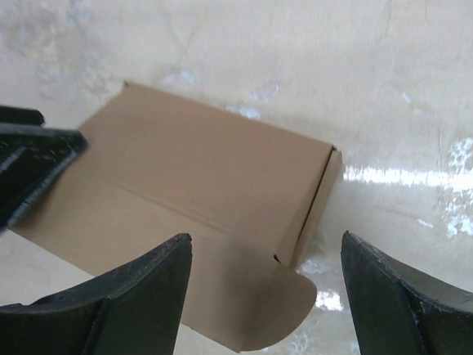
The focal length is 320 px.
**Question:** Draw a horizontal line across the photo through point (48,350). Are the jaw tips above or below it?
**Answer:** above

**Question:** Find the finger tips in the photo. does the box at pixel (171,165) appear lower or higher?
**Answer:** higher

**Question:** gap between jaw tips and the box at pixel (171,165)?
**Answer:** 9 cm

